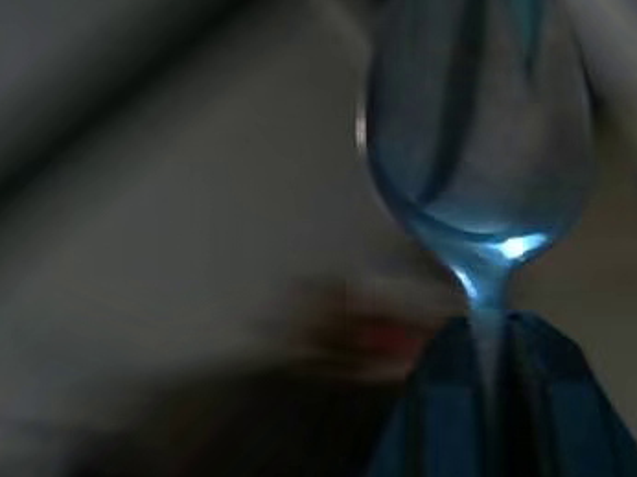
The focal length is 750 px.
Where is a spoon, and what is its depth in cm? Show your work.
Position in the image: (474, 122)
Opposite edges: (387, 202), (587, 95)
Apparent span = sqrt((587 - 387)^2 + (202 - 95)^2) = 227 px
Actual span: about 4.2 cm
Depth = focal length * actual span / apparent span = 750 * 4.2 / 227 = 13.9 cm
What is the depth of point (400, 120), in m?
0.13
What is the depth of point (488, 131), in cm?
12.8
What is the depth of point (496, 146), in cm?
12.8
